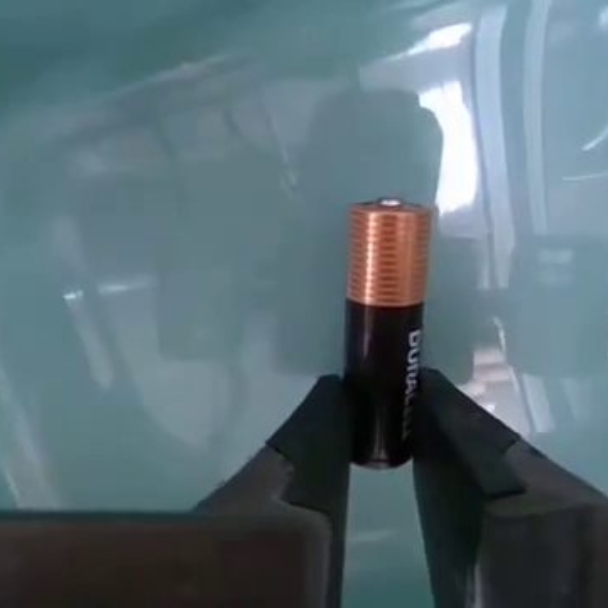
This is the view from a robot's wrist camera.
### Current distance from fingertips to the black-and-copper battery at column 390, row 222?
0.039 m from the fingertips.

